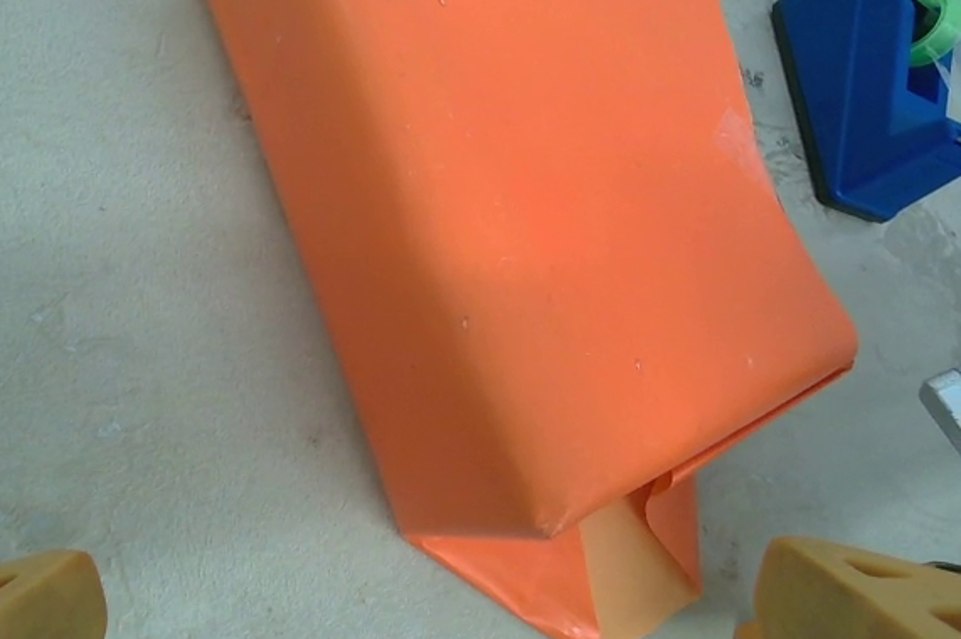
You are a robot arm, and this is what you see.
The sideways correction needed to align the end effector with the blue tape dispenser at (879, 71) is 253mm to the right.
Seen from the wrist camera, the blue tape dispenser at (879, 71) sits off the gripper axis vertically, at 45mm up.
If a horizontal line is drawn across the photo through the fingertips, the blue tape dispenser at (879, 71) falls above it.
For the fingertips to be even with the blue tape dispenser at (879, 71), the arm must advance 319mm.
